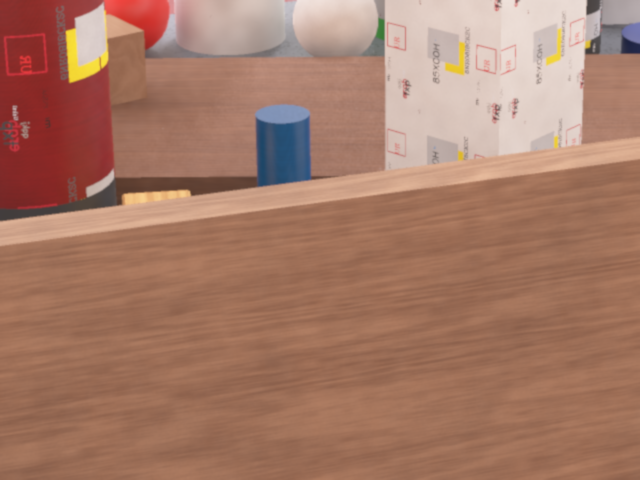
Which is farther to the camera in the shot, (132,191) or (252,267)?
(132,191)

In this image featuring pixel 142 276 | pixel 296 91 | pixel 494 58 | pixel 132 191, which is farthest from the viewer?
pixel 296 91

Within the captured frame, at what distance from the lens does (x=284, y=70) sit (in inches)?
51.24

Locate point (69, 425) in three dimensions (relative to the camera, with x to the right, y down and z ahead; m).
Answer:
(-0.084, 0.062, 0.688)

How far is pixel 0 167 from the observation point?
3.378 feet

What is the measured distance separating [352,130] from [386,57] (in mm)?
170

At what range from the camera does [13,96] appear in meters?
1.01

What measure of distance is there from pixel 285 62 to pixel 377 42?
11.2 cm

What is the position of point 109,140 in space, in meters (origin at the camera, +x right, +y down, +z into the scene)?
(-0.109, -0.052, 1.062)

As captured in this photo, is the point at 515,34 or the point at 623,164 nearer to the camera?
the point at 623,164

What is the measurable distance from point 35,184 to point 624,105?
386mm

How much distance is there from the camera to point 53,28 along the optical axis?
1.01m

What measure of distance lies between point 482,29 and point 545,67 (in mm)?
47

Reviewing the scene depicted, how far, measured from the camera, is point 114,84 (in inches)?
48.90

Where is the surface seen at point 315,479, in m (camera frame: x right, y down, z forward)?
(-0.002, 0.085, 0.726)

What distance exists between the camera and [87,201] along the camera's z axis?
1052mm

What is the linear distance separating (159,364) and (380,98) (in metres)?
0.58

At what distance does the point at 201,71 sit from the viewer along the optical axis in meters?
1.30

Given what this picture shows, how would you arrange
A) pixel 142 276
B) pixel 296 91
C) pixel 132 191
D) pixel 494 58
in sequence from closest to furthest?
pixel 142 276 < pixel 494 58 < pixel 132 191 < pixel 296 91

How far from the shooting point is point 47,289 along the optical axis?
666 millimetres

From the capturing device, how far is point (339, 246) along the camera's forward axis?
693 millimetres

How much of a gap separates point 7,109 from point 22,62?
26mm
